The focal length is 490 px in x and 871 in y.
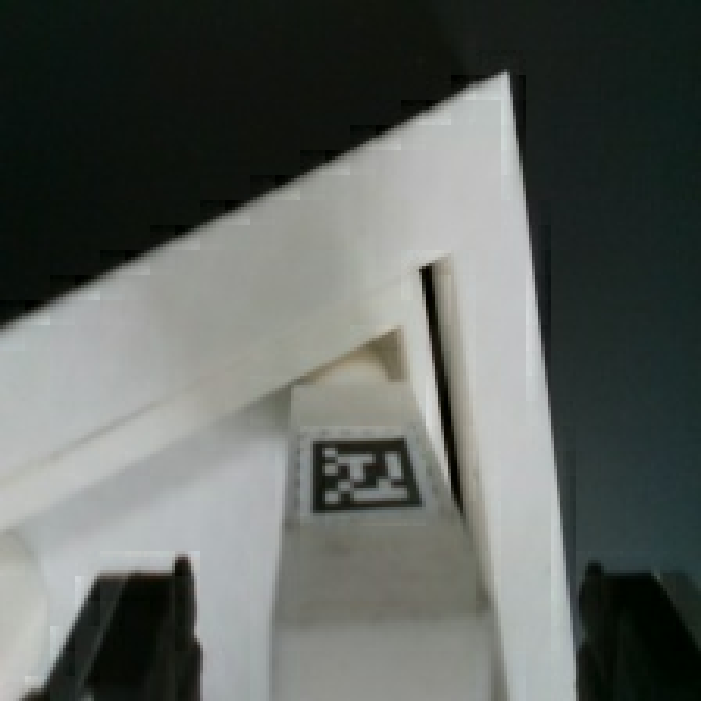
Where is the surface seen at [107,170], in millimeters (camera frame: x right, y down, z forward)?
(-71, -28, 142)

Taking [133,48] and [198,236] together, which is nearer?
[198,236]

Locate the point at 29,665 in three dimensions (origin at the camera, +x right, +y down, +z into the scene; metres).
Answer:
(-0.100, 0.055, 0.152)

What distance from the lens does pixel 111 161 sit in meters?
0.142

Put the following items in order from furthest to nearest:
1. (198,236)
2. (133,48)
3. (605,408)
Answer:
1. (605,408)
2. (133,48)
3. (198,236)

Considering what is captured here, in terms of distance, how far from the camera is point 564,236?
154 mm

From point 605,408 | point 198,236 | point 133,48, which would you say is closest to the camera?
point 198,236

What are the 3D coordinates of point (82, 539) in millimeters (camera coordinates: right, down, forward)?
(-85, 34, 154)

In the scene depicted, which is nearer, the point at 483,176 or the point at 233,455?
the point at 483,176

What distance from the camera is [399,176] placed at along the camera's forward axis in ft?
0.396

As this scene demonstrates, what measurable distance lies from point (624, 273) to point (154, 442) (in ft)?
0.465

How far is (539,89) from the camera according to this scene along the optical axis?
0.485 feet

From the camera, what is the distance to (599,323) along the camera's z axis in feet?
0.520

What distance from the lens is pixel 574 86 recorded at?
0.148 metres

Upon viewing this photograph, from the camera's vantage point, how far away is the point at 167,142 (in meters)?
0.143

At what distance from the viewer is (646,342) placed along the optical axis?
0.526 ft

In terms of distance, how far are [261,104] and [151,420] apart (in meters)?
0.058

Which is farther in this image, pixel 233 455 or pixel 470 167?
pixel 233 455

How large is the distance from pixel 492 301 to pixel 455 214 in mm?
16

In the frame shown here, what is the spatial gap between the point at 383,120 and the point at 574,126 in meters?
0.058

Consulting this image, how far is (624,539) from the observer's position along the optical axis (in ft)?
0.553
